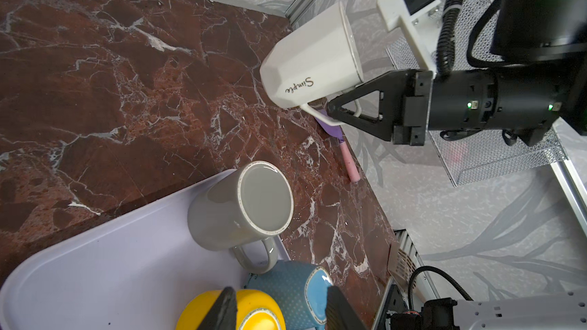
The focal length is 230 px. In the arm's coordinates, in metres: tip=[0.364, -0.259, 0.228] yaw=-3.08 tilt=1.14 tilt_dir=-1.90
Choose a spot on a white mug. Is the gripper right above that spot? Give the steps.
White mug: pixel (309, 63)
Spot straight below the gripper: (144, 309)
Gap right in the picture ≈ 0.058 m
Gap up in the picture ≈ 0.211 m
Picture right, in the arm's axes = (cos(yaw), sin(yaw)) = (cos(-3.08), sin(-3.08)) = (-0.998, -0.062)
Picture up, in the arm's axes = (-sin(yaw), cos(yaw)) = (0.062, -0.998)
Move = gap right × picture right + gap up × picture up = 0.058 × (-0.998, -0.062) + 0.211 × (0.062, -0.998) = (-0.045, -0.214) m
Goal = tip + move = (0.364, -0.259) + (-0.045, -0.214) = (0.319, -0.473) m
Distance to move = √((-0.045)² + (-0.214)²) = 0.219 m
Lined up (within 0.02 m)? 0.219 ≥ 0.02, so no
